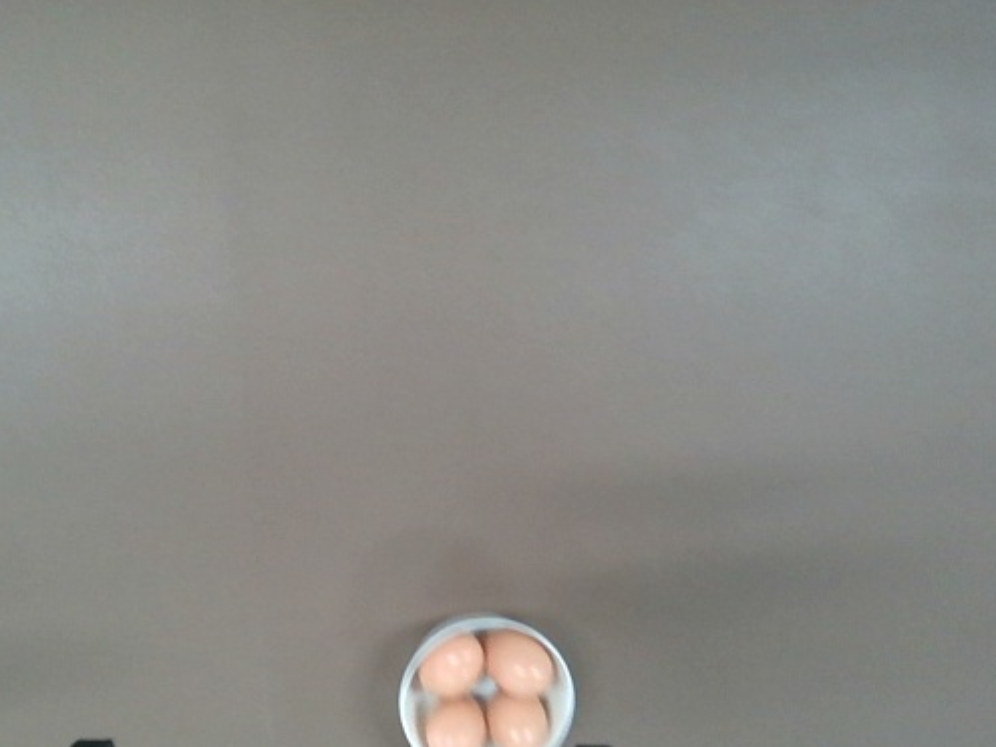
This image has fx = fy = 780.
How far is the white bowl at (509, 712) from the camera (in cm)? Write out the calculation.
Actual span ≈ 11.9 cm
Endpoints: (409, 663), (564, 740)
Span in the image = √((564 − 409)² + (740 − 663)²) = 173 px
Distance from the camera = focal length × actual span ÷ span in the image = 780 × 11.9 ÷ 173 = 53.7 cm
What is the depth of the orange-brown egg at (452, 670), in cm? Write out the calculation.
Actual span ≈ 4.8 cm
Endpoints: (431, 692), (480, 642)
Span in the image = √((480 − 431)² + (692 − 642)²) = 70 px
Distance from the camera = focal length × actual span ÷ span in the image = 780 × 4.8 ÷ 70 = 53.5 cm
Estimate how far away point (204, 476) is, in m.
0.530
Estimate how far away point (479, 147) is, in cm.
50.1
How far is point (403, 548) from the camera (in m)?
0.548
